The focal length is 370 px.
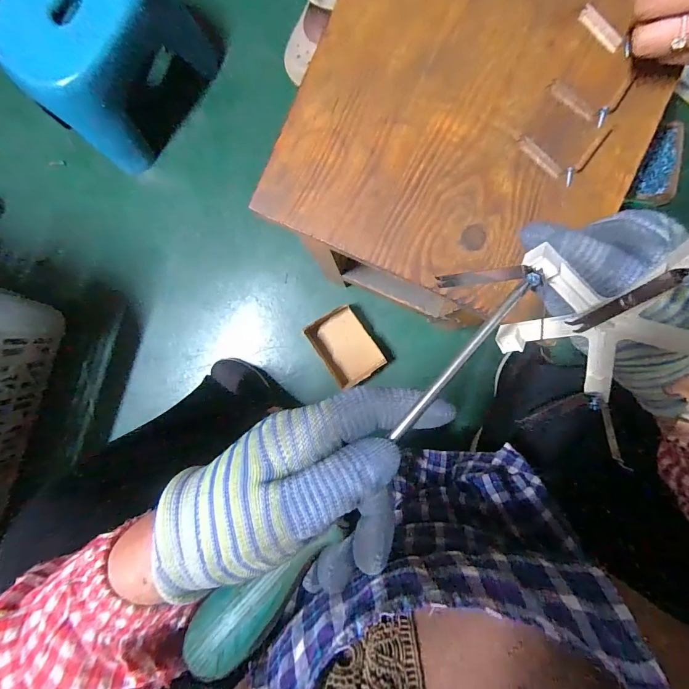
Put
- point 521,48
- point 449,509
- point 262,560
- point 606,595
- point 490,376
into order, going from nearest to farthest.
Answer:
1. point 262,560
2. point 606,595
3. point 521,48
4. point 449,509
5. point 490,376

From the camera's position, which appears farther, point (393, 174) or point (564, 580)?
point (393, 174)

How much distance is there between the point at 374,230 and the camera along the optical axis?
13.06 inches

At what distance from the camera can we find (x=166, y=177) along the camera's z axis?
75.9 cm

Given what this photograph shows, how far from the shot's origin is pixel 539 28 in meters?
0.316

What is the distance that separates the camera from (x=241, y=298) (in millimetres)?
756

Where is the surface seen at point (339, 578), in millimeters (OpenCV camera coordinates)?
(-3, 115, 185)

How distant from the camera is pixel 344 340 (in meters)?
0.735

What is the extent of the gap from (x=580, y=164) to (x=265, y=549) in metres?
0.370

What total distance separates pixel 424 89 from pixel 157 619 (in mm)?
425

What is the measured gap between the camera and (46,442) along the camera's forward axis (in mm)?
790

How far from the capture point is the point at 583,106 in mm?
318

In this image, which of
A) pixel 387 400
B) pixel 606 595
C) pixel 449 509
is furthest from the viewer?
pixel 449 509

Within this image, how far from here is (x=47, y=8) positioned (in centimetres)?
57.0

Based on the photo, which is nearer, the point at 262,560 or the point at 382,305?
the point at 262,560

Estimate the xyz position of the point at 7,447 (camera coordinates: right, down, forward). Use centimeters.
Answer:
(-63.4, 19.4, 70.5)

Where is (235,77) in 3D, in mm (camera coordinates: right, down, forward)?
(-219, -536, 754)

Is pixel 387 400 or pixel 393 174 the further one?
pixel 393 174

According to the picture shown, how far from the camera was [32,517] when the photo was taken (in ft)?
2.582

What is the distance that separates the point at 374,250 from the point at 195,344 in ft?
1.770

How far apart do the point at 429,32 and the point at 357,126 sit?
10.1 cm

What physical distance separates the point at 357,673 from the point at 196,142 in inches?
33.90
